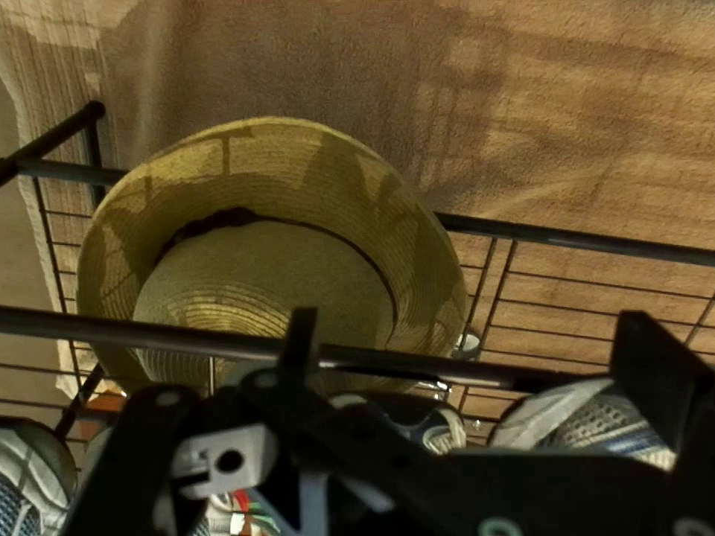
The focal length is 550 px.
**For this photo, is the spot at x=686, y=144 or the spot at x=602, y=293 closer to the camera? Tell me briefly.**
The spot at x=686, y=144 is closer.

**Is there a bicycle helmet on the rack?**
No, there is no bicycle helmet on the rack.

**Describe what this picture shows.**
A wide-brimmed straw hat with a dark band rests on a black metal rack with some shoes nearby, in front of a tan cloth, with dark gripper parts in the foreground.

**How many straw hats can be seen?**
One

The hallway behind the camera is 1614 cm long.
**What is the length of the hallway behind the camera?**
1614 cm

